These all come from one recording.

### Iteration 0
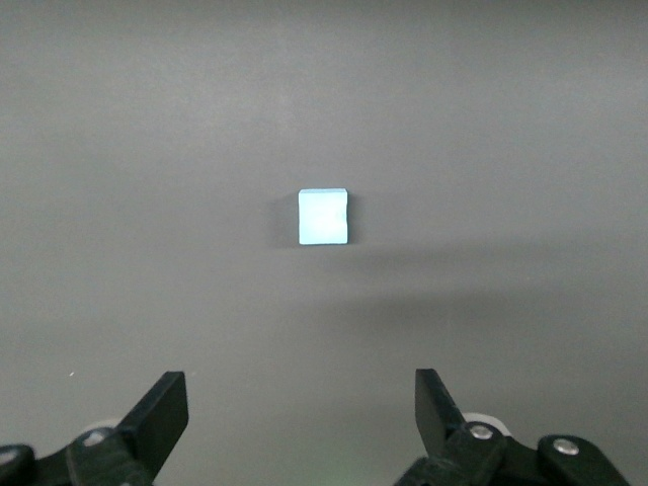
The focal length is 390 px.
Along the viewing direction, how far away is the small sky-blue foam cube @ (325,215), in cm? 47.3 cm.

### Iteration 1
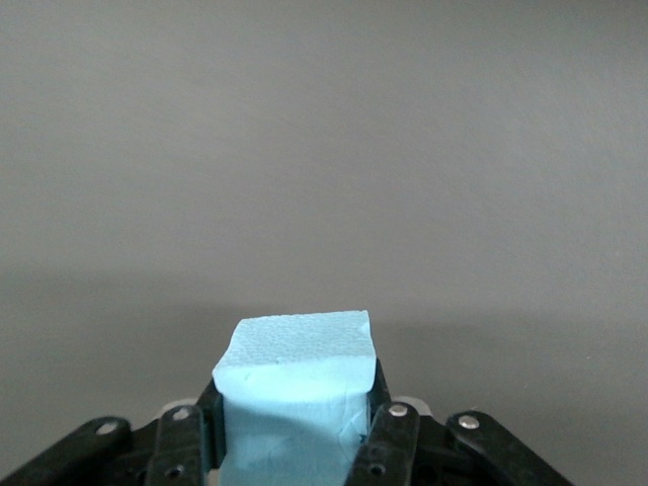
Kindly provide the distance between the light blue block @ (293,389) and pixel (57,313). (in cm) 28.2 cm.
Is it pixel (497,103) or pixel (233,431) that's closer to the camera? Pixel (233,431).
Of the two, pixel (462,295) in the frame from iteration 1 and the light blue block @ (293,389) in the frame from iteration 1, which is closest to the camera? The light blue block @ (293,389) in the frame from iteration 1.

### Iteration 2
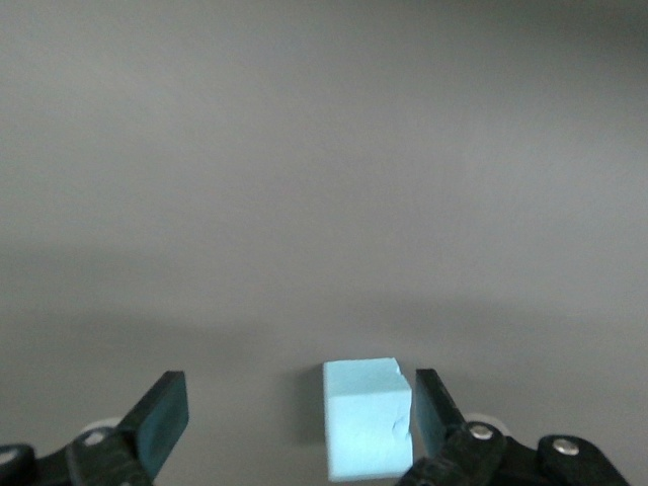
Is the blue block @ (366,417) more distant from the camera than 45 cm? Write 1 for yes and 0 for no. 0
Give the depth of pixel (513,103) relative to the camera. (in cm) 31.2 cm.
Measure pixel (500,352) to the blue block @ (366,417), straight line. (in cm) 15.1 cm.
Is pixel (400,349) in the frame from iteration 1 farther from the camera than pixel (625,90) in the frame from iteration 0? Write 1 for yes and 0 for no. 0
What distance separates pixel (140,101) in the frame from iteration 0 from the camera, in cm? 50.1 cm.
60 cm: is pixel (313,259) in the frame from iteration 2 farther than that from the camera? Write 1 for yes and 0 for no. 0
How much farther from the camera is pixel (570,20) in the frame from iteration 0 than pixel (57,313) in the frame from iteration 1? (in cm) 15.2 cm.
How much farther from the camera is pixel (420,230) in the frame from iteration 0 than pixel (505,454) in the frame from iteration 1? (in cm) 43.6 cm.
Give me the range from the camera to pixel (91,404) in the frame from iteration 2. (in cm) 32.5 cm.
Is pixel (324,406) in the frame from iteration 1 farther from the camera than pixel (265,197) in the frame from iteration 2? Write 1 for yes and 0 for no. 0
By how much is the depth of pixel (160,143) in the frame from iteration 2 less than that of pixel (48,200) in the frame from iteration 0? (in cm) 22.7 cm.
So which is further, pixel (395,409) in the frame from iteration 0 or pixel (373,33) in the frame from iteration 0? Pixel (395,409) in the frame from iteration 0.
